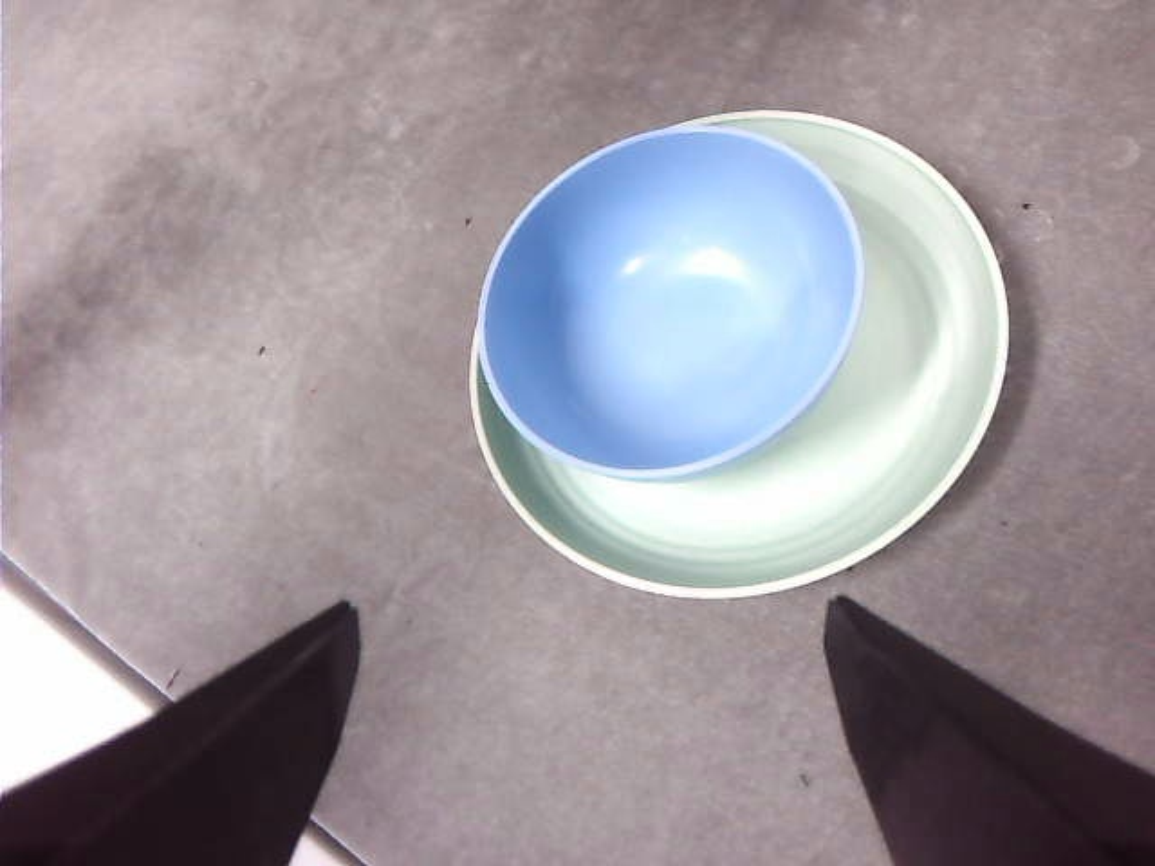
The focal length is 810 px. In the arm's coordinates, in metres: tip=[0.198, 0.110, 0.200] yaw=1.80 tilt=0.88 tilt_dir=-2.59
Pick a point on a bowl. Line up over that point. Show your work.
Bowl: at (668, 298)
Where the gripper would land: (775, 735)
Gap right in the image ≈ -0.027 m
Gap up in the image ≈ 0.173 m
Image right, in the arm's axes = (cos(yaw), sin(yaw)) = (cos(1.80), sin(1.80)) = (-0.227, 0.974)
Image up, in the arm's axes = (-sin(yaw), cos(yaw)) = (-0.974, -0.227)
Move = gap right × image right + gap up × image up = -0.027 × (-0.227, 0.974) + 0.173 × (-0.974, -0.227) = (-0.162, -0.066) m
Target = tip + move = (0.198, 0.110) + (-0.162, -0.066) = (0.036, 0.044) m
Distance to move = √((-0.162)² + (-0.066)²) = 0.175 m
Lined up before the move (within 0.02 m)? 0.175 ≥ 0.02, so no
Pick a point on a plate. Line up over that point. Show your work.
Plate: at (903, 415)
Where the gripper would land: (775, 735)
Gap right in the image ≈ 0.056 m
Gap up in the image ≈ 0.107 m
Image right, in the arm's axes = (cos(yaw), sin(yaw)) = (cos(1.80), sin(1.80)) = (-0.227, 0.974)
Image up, in the arm's axes = (-sin(yaw), cos(yaw)) = (-0.974, -0.227)
Move = gap right × image right + gap up × image up = 0.056 × (-0.227, 0.974) + 0.107 × (-0.974, -0.227) = (-0.117, 0.030) m
Target = tip + move = (0.198, 0.110) + (-0.117, 0.030) = (0.081, 0.140) m
Distance to move = √((-0.117)² + 0.030²) = 0.121 m
Lined up before the move (within 0.02 m)? 0.121 ≥ 0.02, so no
